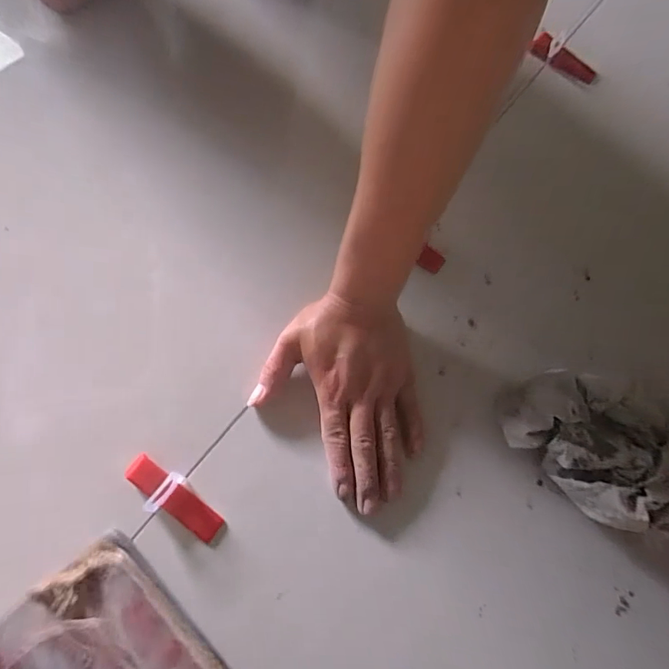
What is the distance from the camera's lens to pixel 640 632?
33.7cm

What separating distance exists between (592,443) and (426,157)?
23.7 centimetres

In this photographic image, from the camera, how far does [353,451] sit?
0.347 metres

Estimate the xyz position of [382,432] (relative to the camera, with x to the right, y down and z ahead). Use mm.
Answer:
(36, 79, 356)

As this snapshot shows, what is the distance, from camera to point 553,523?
354 mm

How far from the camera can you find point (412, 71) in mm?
240

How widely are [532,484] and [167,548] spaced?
290mm

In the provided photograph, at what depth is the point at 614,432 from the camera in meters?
0.361

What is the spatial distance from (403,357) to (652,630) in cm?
26.5

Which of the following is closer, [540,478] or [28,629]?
[28,629]

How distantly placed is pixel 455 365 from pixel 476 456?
79 millimetres

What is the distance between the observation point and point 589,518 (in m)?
0.353

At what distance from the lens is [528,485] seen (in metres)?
0.366

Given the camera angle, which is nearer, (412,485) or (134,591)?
(134,591)

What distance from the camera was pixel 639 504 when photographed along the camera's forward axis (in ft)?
1.076

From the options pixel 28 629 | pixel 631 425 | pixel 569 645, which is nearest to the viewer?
pixel 28 629

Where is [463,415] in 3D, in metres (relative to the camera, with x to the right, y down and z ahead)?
(0.106, 0.069, 0.383)

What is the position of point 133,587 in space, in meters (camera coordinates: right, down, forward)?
(-0.132, 0.166, 0.271)

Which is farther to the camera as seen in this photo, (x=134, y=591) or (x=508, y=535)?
(x=508, y=535)

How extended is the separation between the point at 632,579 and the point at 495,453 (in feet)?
0.430

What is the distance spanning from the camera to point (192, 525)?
32.6 centimetres

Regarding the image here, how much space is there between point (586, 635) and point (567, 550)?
5.8 cm

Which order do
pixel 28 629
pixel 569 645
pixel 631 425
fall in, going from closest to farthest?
pixel 28 629 → pixel 569 645 → pixel 631 425
